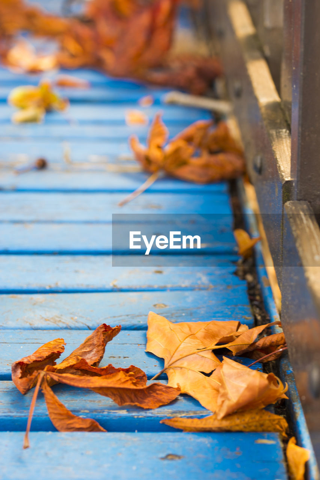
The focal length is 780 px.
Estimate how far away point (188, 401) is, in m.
0.846
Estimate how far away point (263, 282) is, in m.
1.064
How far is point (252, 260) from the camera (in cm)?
113.6
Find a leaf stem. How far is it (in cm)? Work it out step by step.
Location: (32, 410)
Opposite edges: (23, 447), (42, 371)
Size in the image = √((42 - 23)² + (447 - 371)²) = 78 px
Real size ≈ 8.0 cm
Depth = focal length × real size / size in the image = 780 × 8.0 / 78 = 80.0 cm
